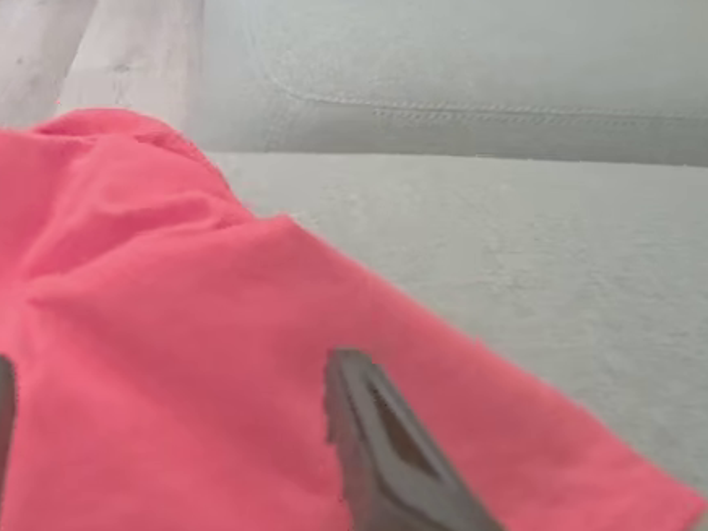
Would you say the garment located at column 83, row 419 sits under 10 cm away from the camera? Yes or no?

no

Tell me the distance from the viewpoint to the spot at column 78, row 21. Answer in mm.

Close to 1681 mm.

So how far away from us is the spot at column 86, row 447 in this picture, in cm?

About 18.0 cm.

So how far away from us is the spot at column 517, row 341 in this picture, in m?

0.302 m.

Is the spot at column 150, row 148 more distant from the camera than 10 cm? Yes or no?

yes

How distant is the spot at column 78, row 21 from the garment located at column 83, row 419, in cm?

About 169.2 cm apart.

